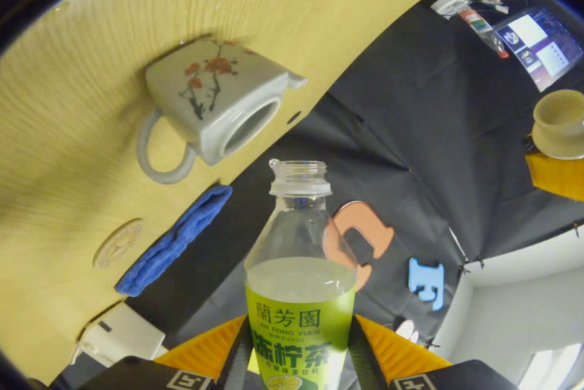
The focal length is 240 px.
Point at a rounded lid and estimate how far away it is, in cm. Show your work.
Position in the image: (299, 174)
Opposite edges: (275, 177), (324, 177)
Apparent size = 324 - 275 = 49 px
Real size ≈ 2.4 cm
Distance from the camera = focal length × real size / apparent size = 240 × 2.4 / 49 = 11.8 cm
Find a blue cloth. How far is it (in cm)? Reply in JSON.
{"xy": [151, 264], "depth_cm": 38.7}
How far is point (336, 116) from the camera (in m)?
0.965
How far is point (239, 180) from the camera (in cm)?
73.8
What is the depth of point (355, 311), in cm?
88.3
